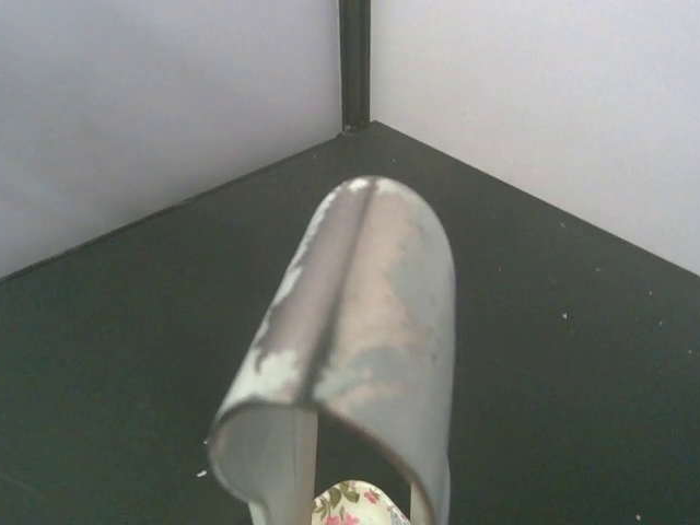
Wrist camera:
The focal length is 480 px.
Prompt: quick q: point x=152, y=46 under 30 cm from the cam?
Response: No.

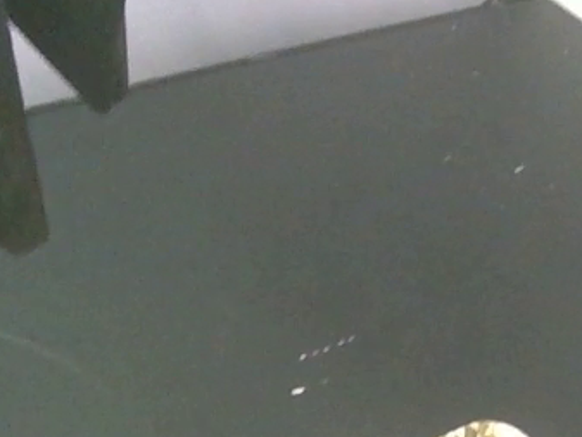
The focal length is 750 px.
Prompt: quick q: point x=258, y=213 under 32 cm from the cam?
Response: No.

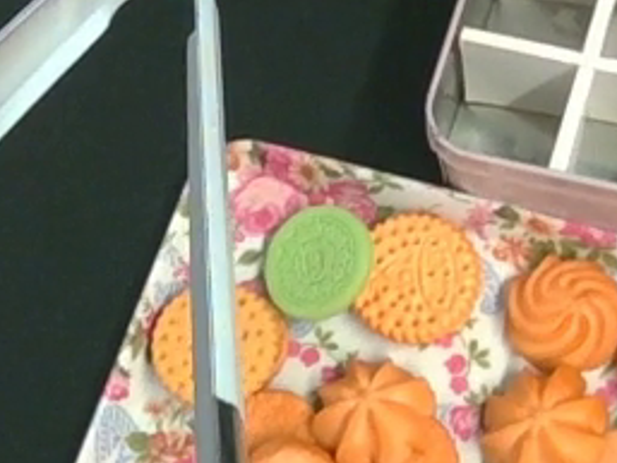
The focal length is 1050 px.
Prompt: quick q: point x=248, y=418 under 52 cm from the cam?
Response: Yes.

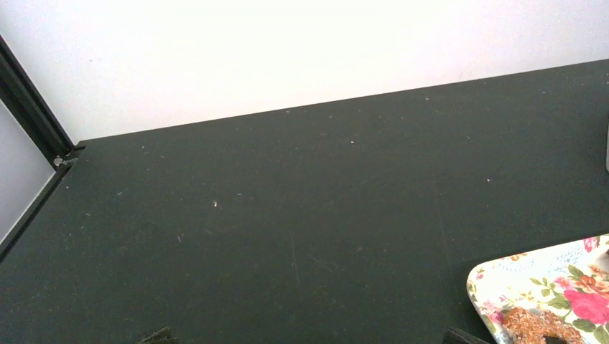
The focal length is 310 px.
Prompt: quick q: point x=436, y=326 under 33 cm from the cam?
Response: Yes.

